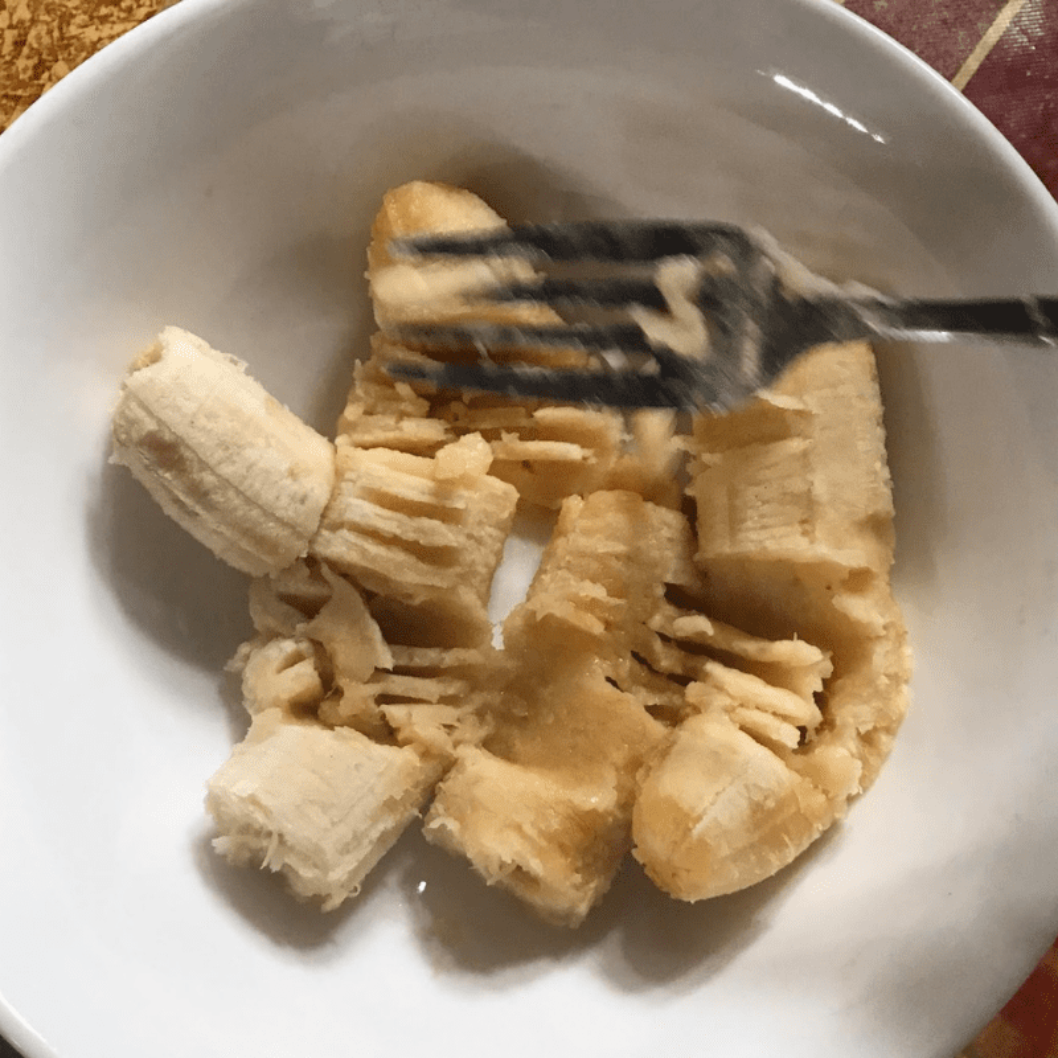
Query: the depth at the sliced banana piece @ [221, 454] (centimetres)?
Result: about 27.0 centimetres
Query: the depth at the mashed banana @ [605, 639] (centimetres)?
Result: about 28.4 centimetres
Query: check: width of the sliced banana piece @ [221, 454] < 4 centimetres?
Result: yes
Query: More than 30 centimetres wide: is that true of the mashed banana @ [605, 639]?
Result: no
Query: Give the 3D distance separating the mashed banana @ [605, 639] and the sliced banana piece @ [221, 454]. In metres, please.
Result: about 0.075 metres
